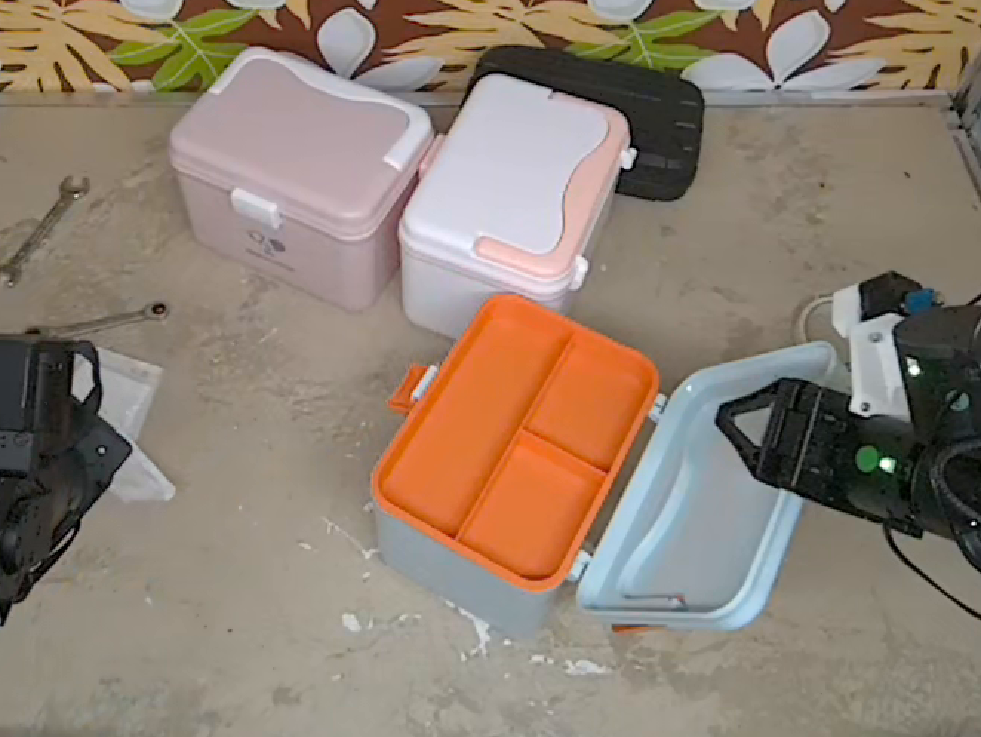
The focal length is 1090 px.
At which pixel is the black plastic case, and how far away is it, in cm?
(663, 111), 115.2 cm
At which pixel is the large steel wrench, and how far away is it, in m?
(5, 275), 1.085 m
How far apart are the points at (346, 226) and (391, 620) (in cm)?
32.7
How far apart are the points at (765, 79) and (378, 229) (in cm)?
55.8
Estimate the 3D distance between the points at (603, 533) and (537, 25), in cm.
60.2
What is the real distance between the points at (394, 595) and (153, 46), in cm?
66.2
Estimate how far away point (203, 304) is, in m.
1.06
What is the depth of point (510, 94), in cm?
102.7
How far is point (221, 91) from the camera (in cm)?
103.0
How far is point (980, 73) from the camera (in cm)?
122.8
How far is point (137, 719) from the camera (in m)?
0.83
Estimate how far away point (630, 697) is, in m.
0.84
